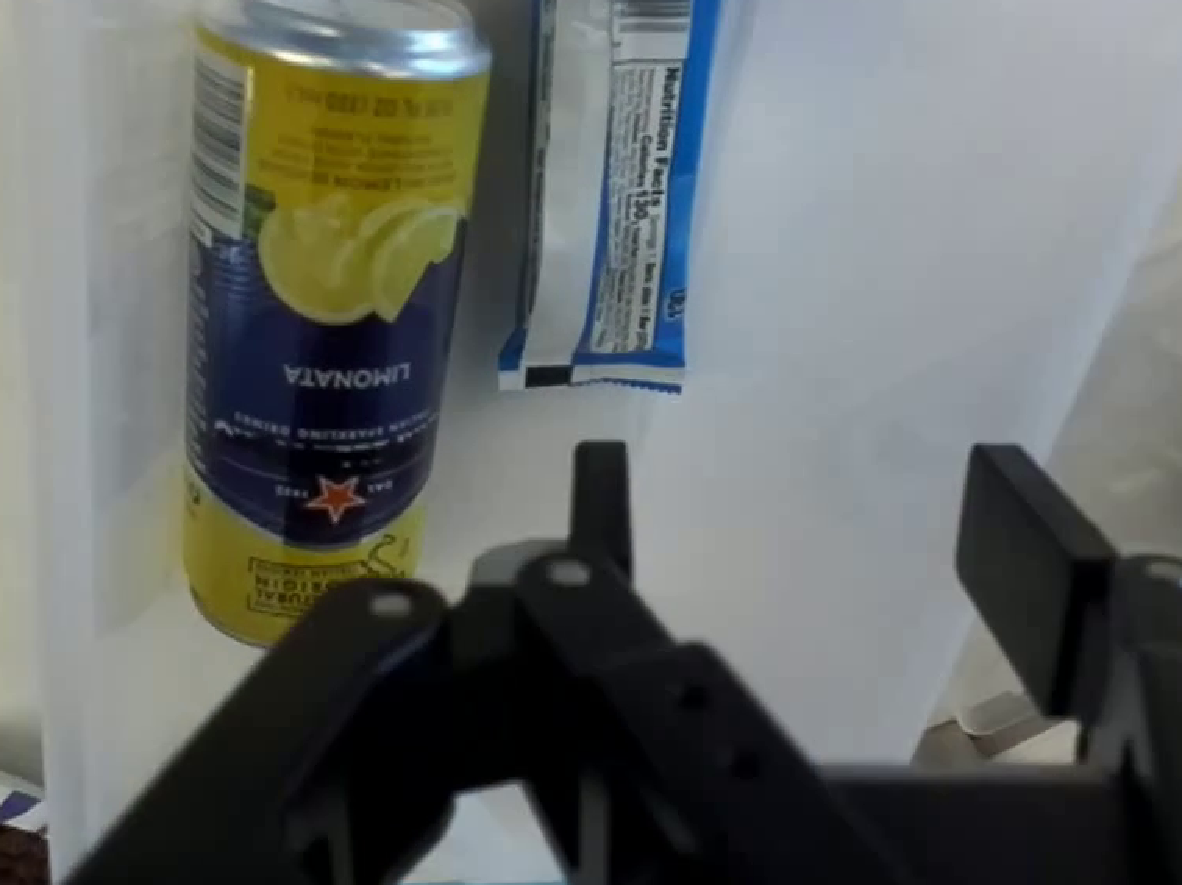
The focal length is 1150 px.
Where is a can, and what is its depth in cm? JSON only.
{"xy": [338, 111], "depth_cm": 20.9}
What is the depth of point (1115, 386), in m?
0.365
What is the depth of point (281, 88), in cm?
20.8
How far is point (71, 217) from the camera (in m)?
0.267
